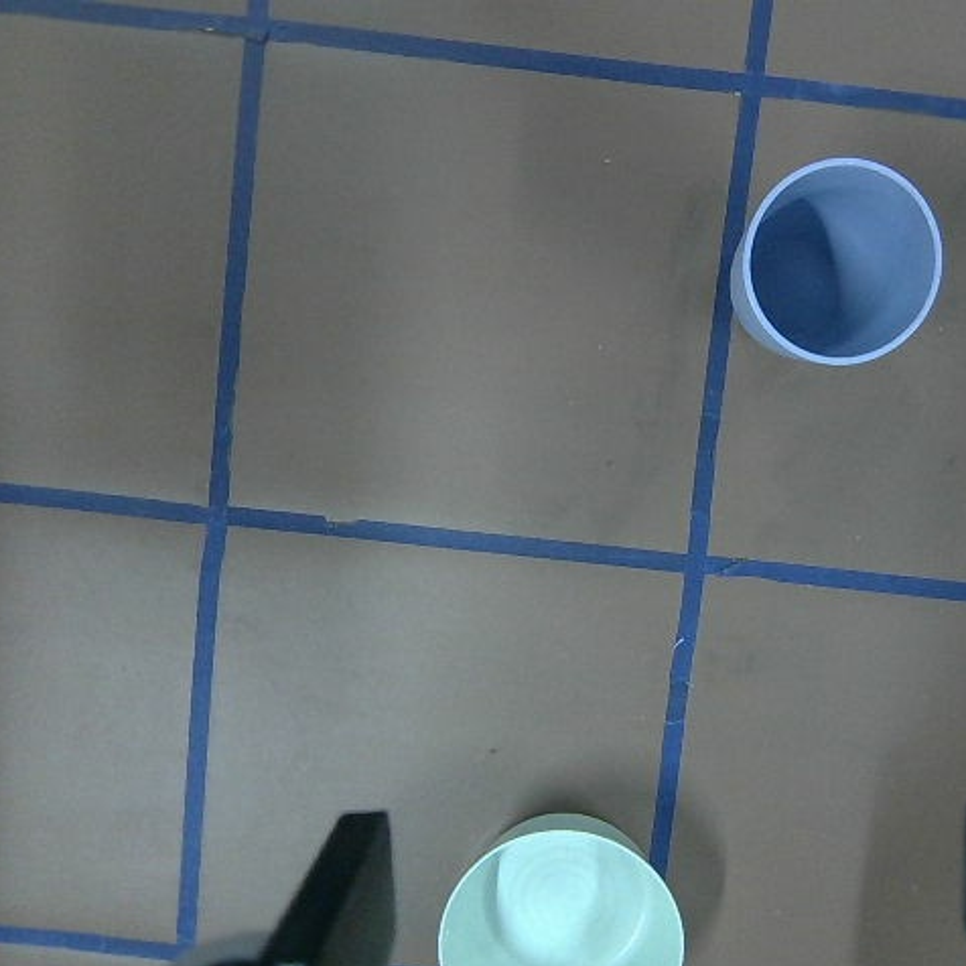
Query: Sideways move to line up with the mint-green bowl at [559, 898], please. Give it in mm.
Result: 36 mm to the left
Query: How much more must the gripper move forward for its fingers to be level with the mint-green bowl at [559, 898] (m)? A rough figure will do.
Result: 0.32 m
